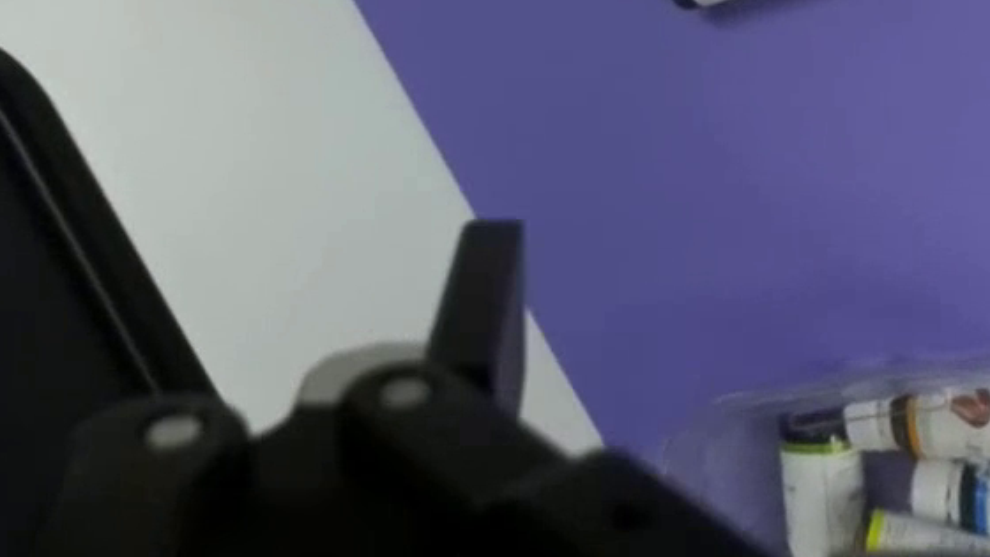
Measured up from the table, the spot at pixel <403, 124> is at 0 centimetres.
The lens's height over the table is 37 centimetres.
